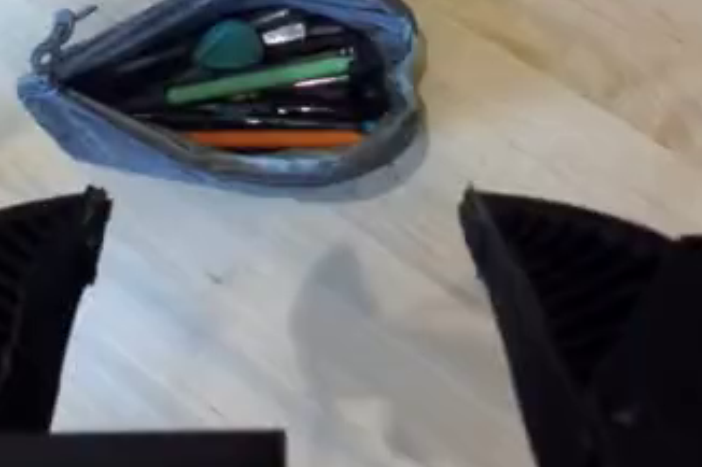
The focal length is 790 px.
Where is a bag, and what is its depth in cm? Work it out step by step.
Position in the image: (102, 134)
Edge pixels: (22, 77), (414, 77)
Apparent size = 414 - 22 = 392 px
Real size ≈ 21.8 cm
Distance = focal length × real size / apparent size = 790 × 21.8 / 392 = 43.9 cm
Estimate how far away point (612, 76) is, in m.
0.459
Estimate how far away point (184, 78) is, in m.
0.471
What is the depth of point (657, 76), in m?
0.454
